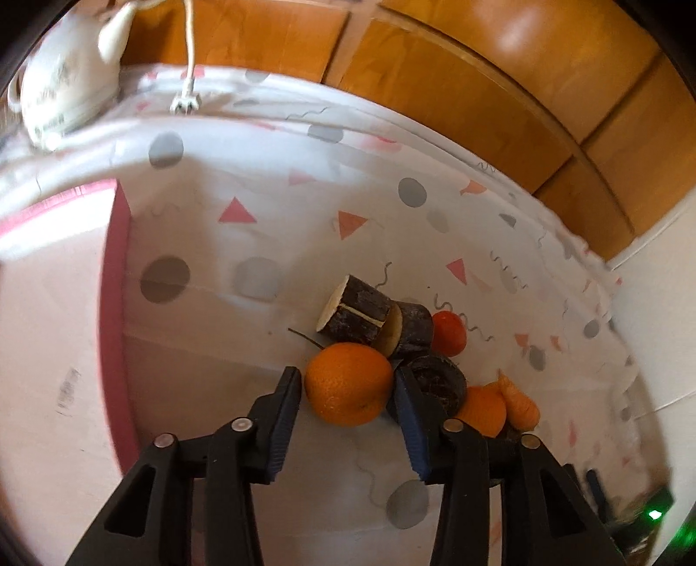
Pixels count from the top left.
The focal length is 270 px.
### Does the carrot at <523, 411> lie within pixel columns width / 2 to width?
yes

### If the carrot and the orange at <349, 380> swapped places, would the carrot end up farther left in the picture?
yes

